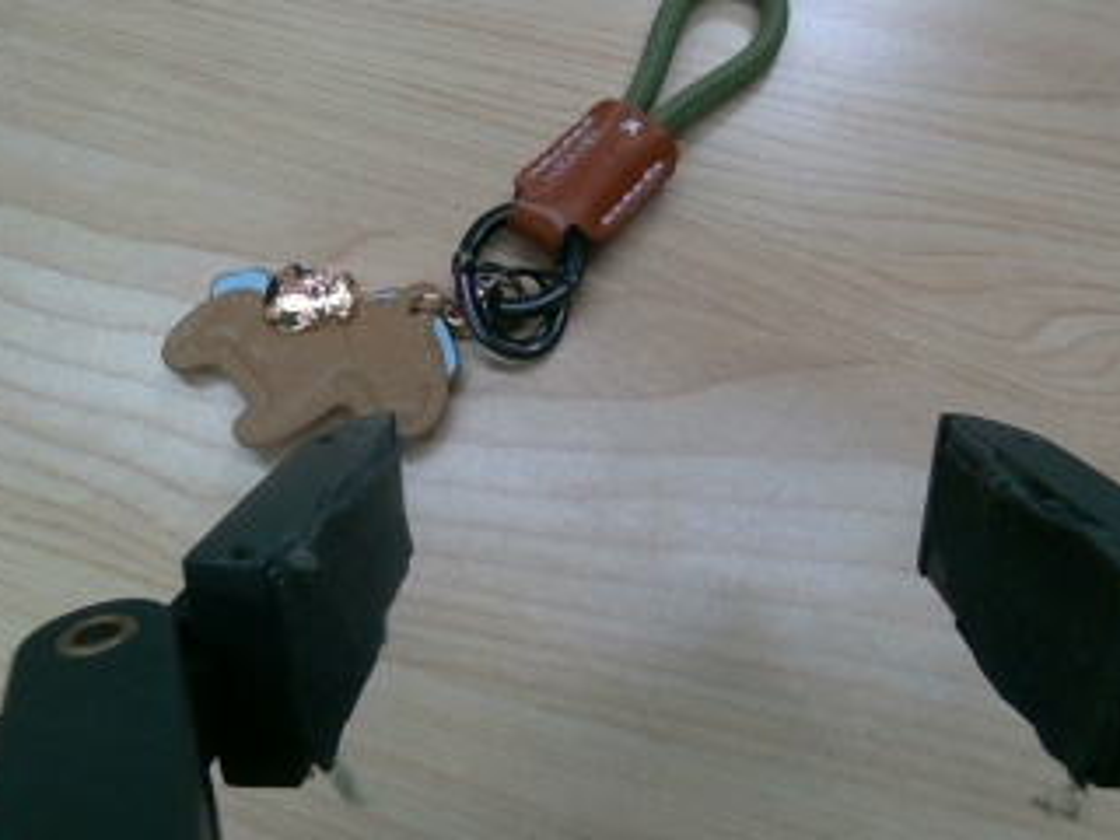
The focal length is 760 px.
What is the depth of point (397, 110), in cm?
18.0
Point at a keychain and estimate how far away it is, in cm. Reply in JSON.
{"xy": [323, 348], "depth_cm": 15.2}
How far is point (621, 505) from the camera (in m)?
0.149
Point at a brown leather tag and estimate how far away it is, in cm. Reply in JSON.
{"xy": [586, 183], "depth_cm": 16.0}
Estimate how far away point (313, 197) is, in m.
0.170
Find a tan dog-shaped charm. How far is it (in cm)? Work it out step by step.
Position in the image: (372, 362)
Edge pixels: (173, 369), (453, 363)
Span in the image = √((453 - 173)² + (369 - 363)²) = 280 px
Real span ≈ 5.5 cm
Depth = focal length × real span / span in the image = 760 × 5.5 / 280 = 14.9 cm
